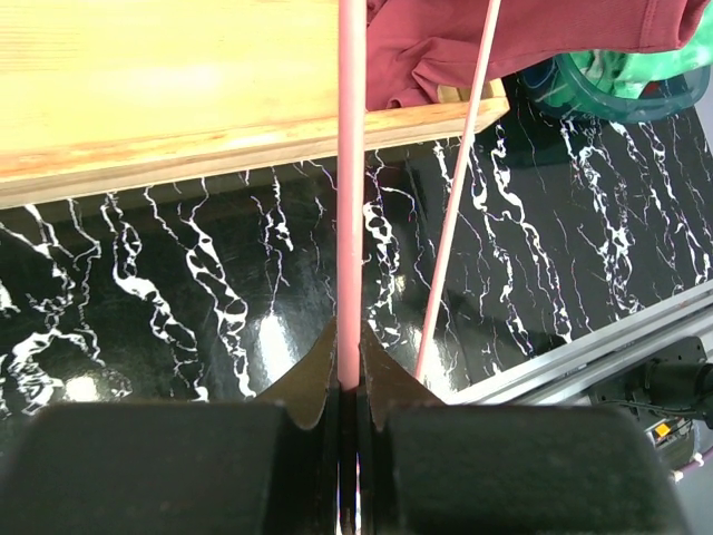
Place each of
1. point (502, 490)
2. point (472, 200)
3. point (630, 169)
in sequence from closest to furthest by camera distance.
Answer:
1. point (502, 490)
2. point (472, 200)
3. point (630, 169)

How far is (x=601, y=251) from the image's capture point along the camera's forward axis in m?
0.53

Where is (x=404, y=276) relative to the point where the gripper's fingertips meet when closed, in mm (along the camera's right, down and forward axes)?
(48, -14, 277)

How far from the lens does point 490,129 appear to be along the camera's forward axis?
0.50 m

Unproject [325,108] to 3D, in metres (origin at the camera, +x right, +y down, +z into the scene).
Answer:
(-0.031, -0.157, 0.417)

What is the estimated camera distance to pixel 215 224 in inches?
14.54

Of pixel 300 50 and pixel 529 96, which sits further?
pixel 529 96

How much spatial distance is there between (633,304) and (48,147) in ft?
2.06

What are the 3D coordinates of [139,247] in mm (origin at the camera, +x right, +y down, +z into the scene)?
(-174, -19, 345)

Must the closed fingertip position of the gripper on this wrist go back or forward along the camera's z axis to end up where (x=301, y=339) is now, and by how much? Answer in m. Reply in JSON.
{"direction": "forward", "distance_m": 0.231}

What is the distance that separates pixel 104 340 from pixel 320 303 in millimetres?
173

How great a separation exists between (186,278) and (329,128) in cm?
17.1

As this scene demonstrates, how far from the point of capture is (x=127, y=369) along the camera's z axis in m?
0.33

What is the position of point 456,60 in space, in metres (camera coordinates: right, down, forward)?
(0.090, -0.193, 0.396)

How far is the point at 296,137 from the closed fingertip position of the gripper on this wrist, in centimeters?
24.6

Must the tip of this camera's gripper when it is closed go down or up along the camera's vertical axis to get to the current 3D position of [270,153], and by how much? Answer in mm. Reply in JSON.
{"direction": "up", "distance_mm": 119}

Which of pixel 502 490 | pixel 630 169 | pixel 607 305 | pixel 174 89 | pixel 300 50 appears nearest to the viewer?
pixel 502 490

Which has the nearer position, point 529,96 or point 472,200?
point 472,200

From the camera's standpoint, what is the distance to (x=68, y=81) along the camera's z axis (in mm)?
340

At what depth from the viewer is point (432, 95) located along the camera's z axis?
42.5 centimetres

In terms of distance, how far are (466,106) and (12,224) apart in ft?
1.30

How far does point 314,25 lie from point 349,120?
41.6cm

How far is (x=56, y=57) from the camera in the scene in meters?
0.34

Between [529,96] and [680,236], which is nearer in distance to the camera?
[529,96]

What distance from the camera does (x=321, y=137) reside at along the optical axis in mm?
366

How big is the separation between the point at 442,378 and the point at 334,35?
14.08 inches

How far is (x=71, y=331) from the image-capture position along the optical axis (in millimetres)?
320
